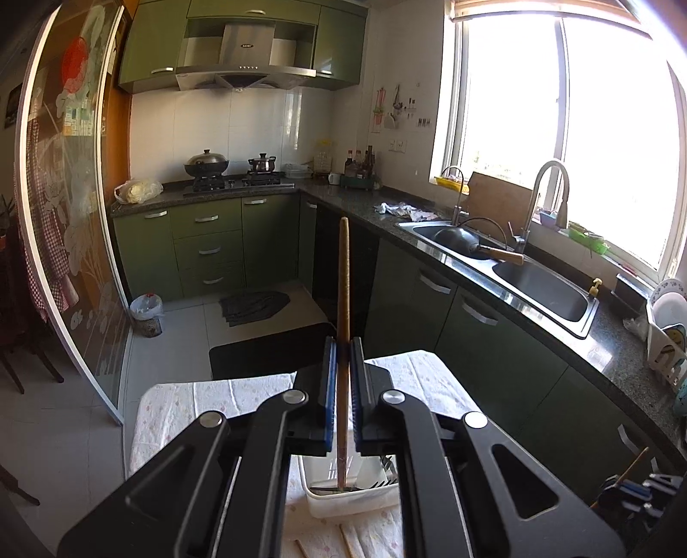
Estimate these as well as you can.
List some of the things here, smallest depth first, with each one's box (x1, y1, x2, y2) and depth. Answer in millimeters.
white plastic basket: [298, 447, 400, 519]; 176 mm
stainless steel sink: [398, 222, 599, 339]; 730 mm
silver faucet: [508, 158, 569, 253]; 845 mm
black wok: [434, 227, 523, 265]; 933 mm
wooden cutting board: [465, 172, 532, 240]; 1022 mm
small trash bin: [130, 293, 163, 337]; 1319 mm
black cooking pot: [184, 149, 228, 177]; 1436 mm
black floor mat: [209, 322, 336, 380]; 1462 mm
black floor mat: [219, 291, 290, 327]; 1757 mm
green plastic basket: [340, 176, 374, 190]; 1762 mm

